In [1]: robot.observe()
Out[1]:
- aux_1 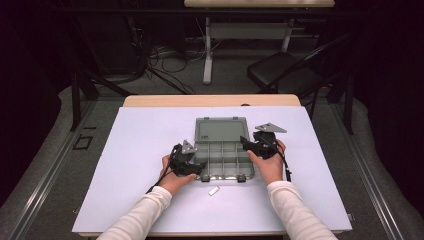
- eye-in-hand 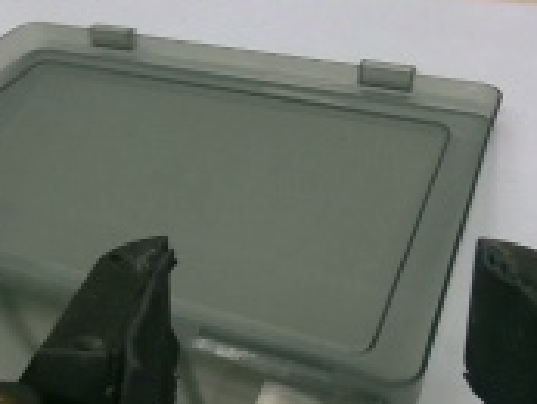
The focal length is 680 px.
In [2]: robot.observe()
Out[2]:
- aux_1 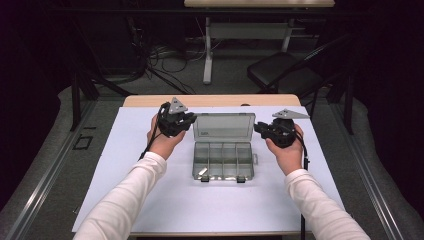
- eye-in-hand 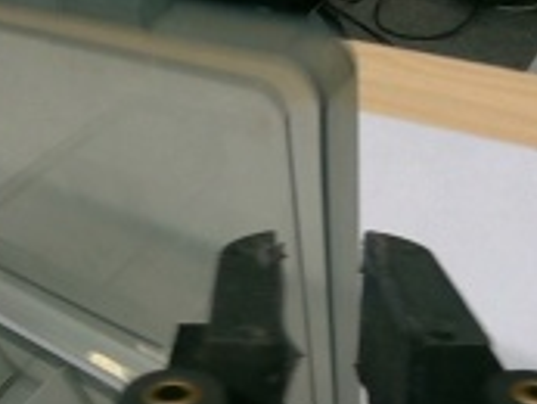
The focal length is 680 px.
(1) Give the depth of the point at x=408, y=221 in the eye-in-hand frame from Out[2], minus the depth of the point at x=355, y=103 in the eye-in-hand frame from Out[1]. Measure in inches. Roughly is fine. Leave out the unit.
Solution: 2
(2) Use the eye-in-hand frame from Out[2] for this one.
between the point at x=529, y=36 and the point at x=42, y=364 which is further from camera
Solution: point at x=529, y=36
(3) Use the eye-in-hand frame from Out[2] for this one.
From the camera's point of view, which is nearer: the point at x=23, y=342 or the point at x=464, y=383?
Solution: point at x=464, y=383
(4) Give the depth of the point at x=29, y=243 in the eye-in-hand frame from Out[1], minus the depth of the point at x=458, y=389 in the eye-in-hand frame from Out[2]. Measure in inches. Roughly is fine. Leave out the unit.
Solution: 6
